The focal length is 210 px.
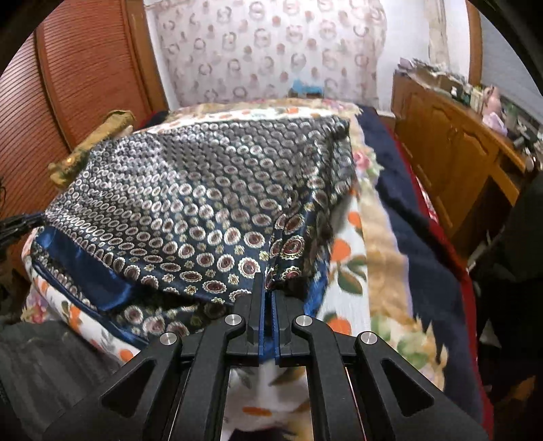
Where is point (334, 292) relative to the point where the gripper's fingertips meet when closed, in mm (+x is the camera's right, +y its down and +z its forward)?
(46, 10, 3)

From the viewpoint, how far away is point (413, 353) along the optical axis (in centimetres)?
26.2

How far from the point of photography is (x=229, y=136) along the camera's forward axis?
11.42 inches

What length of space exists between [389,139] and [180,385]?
3.580ft

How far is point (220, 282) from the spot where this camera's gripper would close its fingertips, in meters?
0.036

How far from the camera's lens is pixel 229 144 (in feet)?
0.901

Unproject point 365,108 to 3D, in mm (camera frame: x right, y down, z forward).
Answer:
(681, -802, 1154)

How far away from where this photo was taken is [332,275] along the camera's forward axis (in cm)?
14.1

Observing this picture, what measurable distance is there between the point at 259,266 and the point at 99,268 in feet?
0.514

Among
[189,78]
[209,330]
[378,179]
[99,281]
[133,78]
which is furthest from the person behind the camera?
[189,78]

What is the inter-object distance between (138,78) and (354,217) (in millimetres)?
1580

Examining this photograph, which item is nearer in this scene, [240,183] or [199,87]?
[240,183]

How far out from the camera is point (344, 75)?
1512mm

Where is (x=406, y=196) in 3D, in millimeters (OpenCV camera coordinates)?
(440, -88, 544)

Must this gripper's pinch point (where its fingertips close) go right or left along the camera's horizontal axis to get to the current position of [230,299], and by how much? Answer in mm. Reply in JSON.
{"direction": "left", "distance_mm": 25}

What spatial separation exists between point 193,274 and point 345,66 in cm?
215.6

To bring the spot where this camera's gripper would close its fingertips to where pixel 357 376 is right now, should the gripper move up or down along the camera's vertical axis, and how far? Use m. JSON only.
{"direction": "down", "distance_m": 0.018}

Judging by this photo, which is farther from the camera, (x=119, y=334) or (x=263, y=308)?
(x=119, y=334)

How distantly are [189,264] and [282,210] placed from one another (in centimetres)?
8.9

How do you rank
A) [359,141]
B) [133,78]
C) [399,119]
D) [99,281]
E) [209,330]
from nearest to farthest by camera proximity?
1. [209,330]
2. [99,281]
3. [359,141]
4. [133,78]
5. [399,119]

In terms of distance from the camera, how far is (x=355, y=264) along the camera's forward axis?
14.5 cm

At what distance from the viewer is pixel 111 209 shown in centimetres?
21.6

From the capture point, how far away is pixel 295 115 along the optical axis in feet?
1.175

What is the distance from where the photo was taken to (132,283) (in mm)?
140

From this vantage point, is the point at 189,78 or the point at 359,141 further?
the point at 189,78

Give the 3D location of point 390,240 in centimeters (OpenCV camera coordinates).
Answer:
(30.6, 4.0, 45.2)

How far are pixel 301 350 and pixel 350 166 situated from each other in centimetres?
20.9
